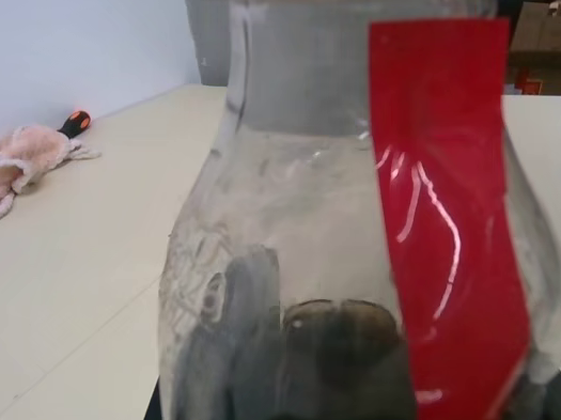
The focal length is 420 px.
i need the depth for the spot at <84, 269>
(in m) approximately 0.330 metres
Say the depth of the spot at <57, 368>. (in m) approximately 0.245 metres
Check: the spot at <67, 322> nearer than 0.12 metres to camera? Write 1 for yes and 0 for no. 0
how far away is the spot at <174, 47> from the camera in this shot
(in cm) approximately 81.3 centimetres
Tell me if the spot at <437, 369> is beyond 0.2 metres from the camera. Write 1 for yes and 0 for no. 0
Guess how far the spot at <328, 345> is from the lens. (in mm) approximately 79 millimetres
